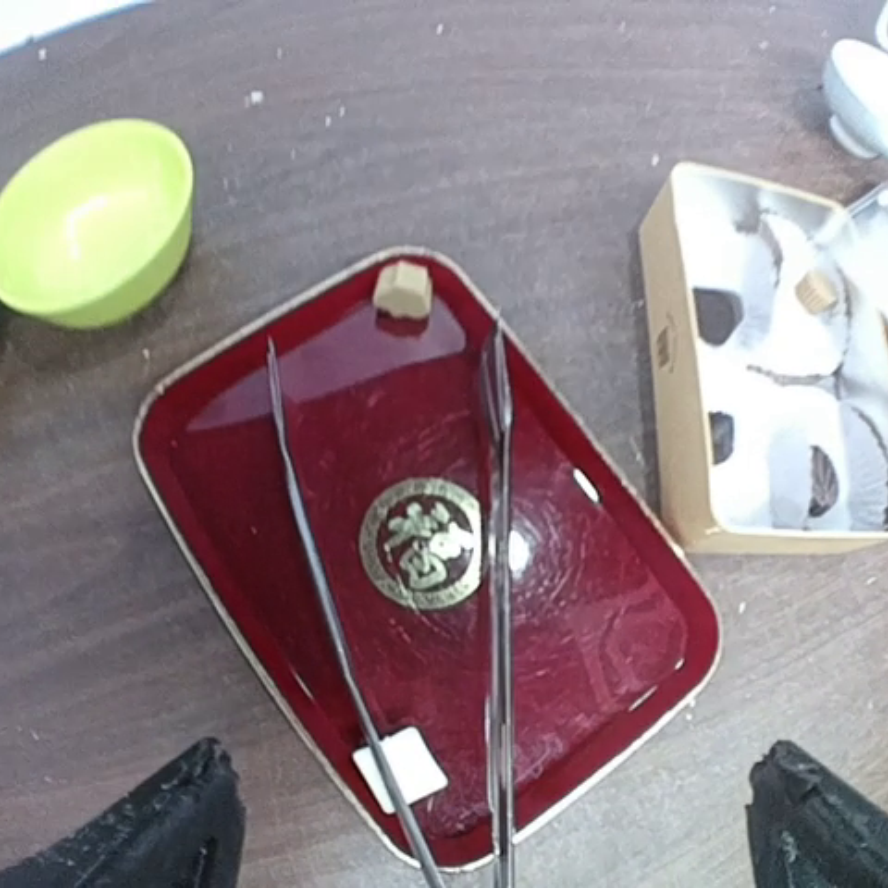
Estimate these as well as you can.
Poking the lime-green bowl at [86, 219] so it moves away from the image's vertical centre line: right or left side?
A) left
B) right

B) right

In the camera view, does sliding the chocolate at [716, 317] toward the pale cream cube at [404, 768] mean moving it left or right?
A) left
B) right

A) left

Which side of the red lacquer tray at [252, 481] do I nudge, right or left, so it ends up closer to the middle of the image?
A) right
B) left

B) left

